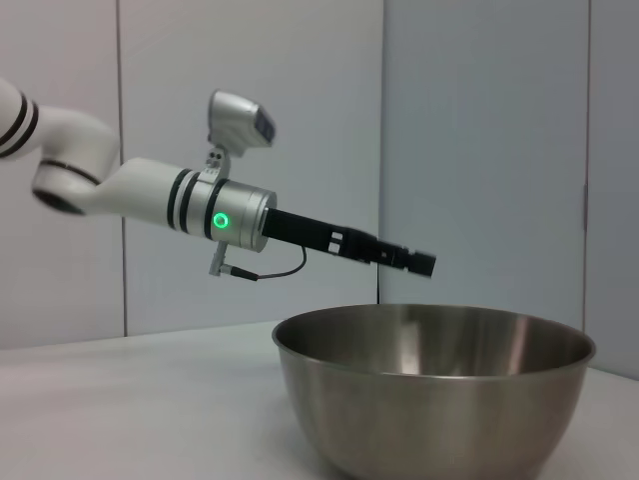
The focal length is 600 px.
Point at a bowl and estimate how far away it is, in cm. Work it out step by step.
Pixel: (406, 392)
Edge pixels: (289, 392), (579, 392)
Size in pixels = 579 - 289 = 290 px
Physical size ≈ 17.7 cm
Distance = focal length × physical size / size in pixels = 600 × 17.7 / 290 = 36.6 cm
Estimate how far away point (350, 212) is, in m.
0.986
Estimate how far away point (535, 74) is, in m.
0.736
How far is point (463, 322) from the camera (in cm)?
51.5
